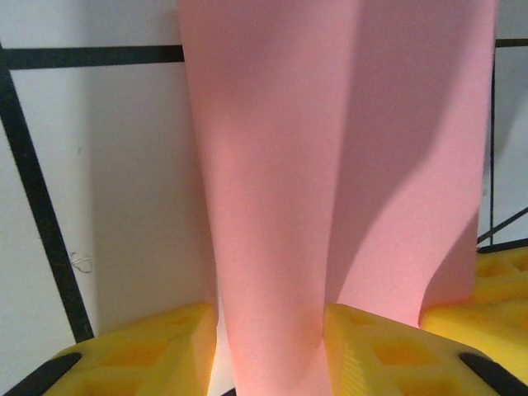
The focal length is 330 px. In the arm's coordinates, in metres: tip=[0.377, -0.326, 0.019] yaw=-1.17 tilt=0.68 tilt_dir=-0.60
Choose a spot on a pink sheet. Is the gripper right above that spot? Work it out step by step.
Pink sheet: at (340, 110)
Going straight down, the gripper lands at: (262, 315)
Gap right in the picture ≈ 0.017 m
Gap up in the picture ≈ 0.058 m
Picture right, in the arm's axes = (cos(yaw), sin(yaw)) = (cos(-1.17), sin(-1.17)) = (0.390, -0.921)
Picture up, in the arm's axes = (-sin(yaw), cos(yaw)) = (0.921, 0.390)
Move = gap right * picture right + gap up * picture up = 0.017 * (0.390, -0.921) + 0.058 * (0.921, 0.390) = (0.060, 0.007) m
Goal = tip + move = (0.377, -0.326) + (0.060, 0.007) = (0.437, -0.319) m
Distance to move = sqrt(0.060^2 + 0.007^2) = 0.060 m
Lined up (within 0.02 m)? 0.060 >= 0.02, so no
